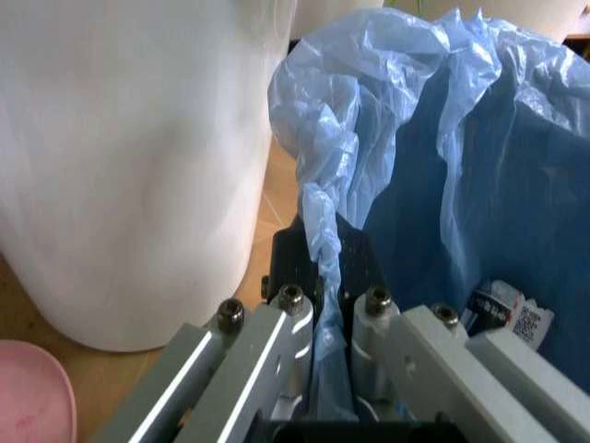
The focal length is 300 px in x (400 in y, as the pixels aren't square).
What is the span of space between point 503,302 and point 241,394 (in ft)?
0.741

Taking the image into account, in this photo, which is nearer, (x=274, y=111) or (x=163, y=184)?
(x=274, y=111)

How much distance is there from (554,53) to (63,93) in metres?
0.290

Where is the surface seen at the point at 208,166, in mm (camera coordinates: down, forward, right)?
(-38, 270, -76)

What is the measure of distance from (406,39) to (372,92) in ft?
0.070

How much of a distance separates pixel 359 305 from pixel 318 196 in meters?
0.031

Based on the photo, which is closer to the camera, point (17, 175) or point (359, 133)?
point (359, 133)

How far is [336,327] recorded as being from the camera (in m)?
0.099

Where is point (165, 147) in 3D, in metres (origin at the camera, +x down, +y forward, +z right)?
(-0.045, 0.236, -0.101)

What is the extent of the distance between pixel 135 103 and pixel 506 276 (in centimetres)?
28.5

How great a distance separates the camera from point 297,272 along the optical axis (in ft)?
0.344

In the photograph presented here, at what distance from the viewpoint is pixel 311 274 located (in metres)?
0.105

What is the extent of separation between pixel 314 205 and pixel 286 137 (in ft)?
0.098

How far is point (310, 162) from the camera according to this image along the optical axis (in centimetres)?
11.2

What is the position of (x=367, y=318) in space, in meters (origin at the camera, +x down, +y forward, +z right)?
(0.022, 0.090, 0.023)

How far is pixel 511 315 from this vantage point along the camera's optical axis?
21.2 cm

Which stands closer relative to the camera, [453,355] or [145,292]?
[453,355]

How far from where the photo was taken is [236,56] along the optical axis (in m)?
0.227

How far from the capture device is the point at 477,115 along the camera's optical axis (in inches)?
6.82

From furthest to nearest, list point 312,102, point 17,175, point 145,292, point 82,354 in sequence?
1. point 82,354
2. point 145,292
3. point 17,175
4. point 312,102

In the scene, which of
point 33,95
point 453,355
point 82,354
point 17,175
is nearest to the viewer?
point 453,355

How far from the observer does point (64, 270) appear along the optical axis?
11.95 inches

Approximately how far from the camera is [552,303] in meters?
0.205
